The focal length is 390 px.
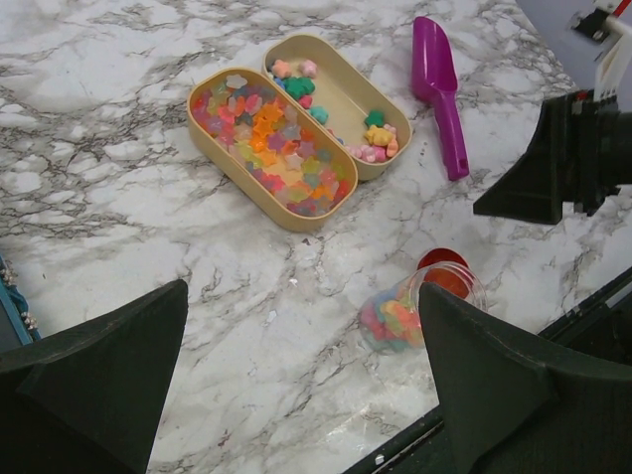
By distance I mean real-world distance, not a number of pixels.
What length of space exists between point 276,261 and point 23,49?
1.118 feet

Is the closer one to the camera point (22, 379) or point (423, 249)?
point (22, 379)

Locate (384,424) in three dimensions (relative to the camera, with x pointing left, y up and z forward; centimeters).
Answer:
(-6.5, -18.0, 36.8)

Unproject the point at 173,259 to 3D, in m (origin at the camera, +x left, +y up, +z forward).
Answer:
(0.135, -0.022, 0.369)

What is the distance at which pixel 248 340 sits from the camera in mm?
361

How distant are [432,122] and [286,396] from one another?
400 millimetres

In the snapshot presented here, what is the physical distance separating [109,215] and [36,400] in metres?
0.334

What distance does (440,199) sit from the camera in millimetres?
488

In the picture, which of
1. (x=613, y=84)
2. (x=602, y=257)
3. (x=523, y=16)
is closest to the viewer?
(x=613, y=84)

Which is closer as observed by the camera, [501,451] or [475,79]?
[501,451]

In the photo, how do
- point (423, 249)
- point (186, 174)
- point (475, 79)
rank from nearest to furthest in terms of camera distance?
point (186, 174), point (423, 249), point (475, 79)

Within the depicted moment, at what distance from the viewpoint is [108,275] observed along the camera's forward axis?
0.348 m

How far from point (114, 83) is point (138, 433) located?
1.359 ft

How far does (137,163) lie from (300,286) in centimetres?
20.6

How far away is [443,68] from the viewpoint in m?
0.525

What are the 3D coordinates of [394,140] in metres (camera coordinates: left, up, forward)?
(-0.093, 0.115, 0.466)

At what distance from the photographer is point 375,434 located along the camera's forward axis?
0.362 metres

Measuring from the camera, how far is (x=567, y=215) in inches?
21.48

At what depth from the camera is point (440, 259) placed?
44.3 centimetres

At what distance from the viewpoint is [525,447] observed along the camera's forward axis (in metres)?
0.072

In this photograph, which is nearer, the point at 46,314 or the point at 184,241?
the point at 46,314

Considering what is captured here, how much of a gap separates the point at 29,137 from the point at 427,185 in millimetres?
433

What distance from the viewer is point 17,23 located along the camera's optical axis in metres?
0.411
